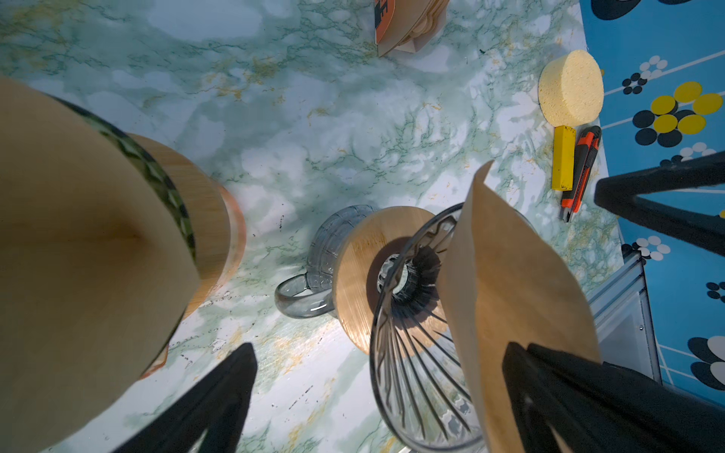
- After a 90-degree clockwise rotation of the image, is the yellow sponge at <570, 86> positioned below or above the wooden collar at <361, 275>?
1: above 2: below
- 2: below
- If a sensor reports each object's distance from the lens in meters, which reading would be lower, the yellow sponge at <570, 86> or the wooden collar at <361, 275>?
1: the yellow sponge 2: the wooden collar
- 2: the wooden collar
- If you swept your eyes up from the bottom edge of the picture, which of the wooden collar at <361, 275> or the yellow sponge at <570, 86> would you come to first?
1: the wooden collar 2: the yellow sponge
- 1: the wooden collar
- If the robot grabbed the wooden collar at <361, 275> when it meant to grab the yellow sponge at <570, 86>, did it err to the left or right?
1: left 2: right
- 1: left
